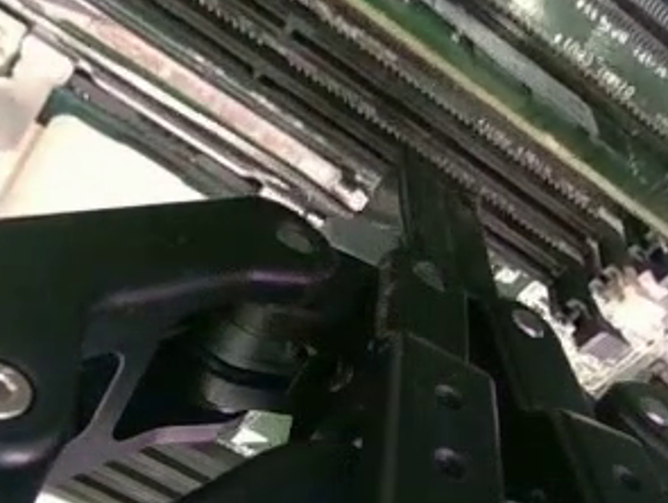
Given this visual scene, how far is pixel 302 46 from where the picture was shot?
15.8cm

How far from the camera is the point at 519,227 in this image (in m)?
0.177

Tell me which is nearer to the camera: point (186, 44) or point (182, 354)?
point (182, 354)

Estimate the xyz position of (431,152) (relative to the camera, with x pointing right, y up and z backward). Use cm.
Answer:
(1.8, 1.9, -16.9)

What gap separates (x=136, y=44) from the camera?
162mm

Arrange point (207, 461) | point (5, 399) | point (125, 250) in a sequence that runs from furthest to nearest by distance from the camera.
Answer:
point (207, 461) > point (125, 250) > point (5, 399)

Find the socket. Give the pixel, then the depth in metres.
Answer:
(3, 96), 0.166 metres

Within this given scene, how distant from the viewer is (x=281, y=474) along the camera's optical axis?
82 mm

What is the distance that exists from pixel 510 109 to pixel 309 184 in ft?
0.134

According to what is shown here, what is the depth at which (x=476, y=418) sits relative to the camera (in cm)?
9.1

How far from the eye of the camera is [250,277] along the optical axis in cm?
10.3

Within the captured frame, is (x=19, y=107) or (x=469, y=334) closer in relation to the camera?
(x=469, y=334)

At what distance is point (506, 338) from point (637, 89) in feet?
0.212

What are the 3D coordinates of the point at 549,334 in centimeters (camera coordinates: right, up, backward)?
(3.0, -1.2, -12.4)

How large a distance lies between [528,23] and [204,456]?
0.129 m

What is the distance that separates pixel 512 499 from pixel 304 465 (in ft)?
0.090

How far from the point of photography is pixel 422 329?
0.357 feet

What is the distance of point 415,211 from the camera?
14.1 cm
